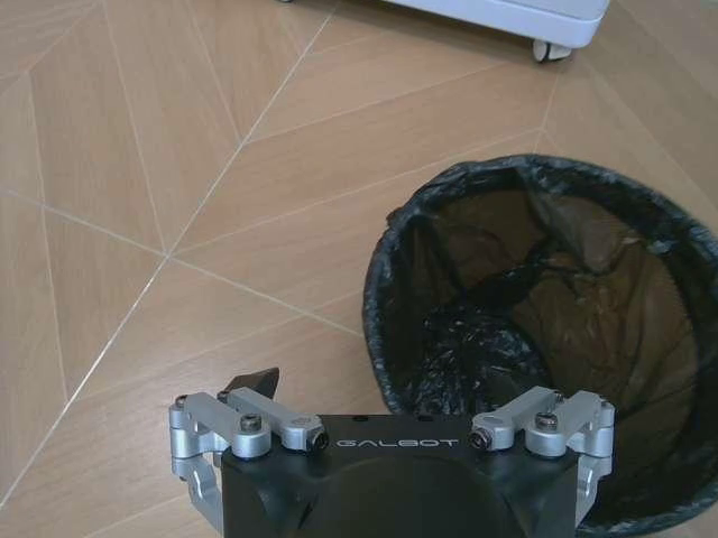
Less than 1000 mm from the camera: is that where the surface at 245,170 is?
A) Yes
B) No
A
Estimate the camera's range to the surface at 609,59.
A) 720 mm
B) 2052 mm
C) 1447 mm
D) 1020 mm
A
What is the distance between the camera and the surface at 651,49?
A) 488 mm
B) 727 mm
B
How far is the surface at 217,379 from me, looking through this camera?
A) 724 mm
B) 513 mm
B
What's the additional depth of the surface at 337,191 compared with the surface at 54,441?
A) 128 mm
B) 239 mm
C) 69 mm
A
